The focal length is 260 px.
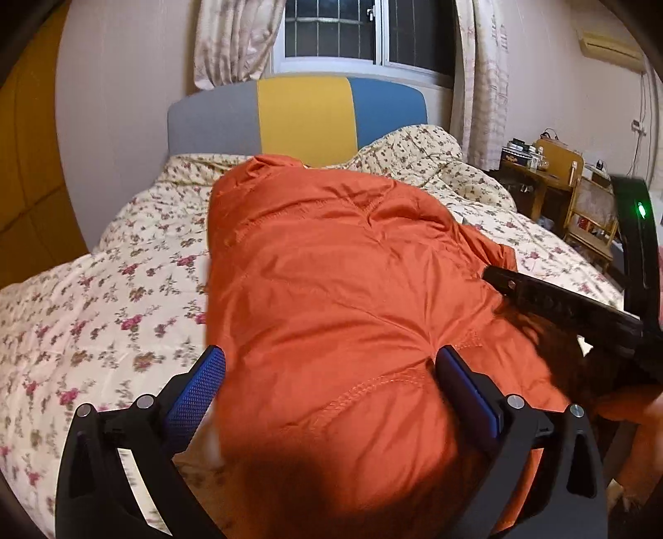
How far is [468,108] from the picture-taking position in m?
0.982

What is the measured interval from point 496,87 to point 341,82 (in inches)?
33.40

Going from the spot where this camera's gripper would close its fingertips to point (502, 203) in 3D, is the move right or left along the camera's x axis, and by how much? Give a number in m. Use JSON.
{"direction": "right", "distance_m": 0.570}

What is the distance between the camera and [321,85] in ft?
2.626

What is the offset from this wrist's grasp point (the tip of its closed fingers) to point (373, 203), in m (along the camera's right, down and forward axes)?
(0.031, -0.088, 0.046)

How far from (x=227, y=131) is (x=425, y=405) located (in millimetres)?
1002

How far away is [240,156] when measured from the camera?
0.797m

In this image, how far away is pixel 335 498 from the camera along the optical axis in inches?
2.46

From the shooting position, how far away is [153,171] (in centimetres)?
101.2

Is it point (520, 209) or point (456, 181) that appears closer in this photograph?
point (456, 181)

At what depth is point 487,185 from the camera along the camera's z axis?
2.429 ft

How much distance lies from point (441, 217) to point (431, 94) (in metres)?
1.401

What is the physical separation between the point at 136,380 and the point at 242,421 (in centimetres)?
15.7

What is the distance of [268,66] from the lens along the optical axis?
85.1 cm

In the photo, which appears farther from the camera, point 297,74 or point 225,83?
point 297,74

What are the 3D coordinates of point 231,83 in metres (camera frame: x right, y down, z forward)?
(-0.428, -0.830, 0.797)

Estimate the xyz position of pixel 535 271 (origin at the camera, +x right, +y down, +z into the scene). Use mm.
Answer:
(296, -9, 286)

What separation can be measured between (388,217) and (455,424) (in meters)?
0.141

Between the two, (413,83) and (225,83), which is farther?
(413,83)

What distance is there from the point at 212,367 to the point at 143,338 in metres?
0.179

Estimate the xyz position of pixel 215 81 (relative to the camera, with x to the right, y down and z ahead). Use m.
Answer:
(-0.510, -0.859, 0.790)

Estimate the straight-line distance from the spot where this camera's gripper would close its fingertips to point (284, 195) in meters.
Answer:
0.102

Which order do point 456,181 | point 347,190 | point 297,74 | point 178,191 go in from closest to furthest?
point 347,190
point 178,191
point 456,181
point 297,74

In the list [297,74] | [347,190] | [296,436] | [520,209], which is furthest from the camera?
[520,209]

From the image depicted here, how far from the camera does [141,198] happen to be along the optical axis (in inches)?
23.18

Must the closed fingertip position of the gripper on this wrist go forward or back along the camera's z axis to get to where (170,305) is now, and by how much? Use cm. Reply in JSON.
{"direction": "forward", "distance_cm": 11.0}

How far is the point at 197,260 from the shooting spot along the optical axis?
0.305 meters
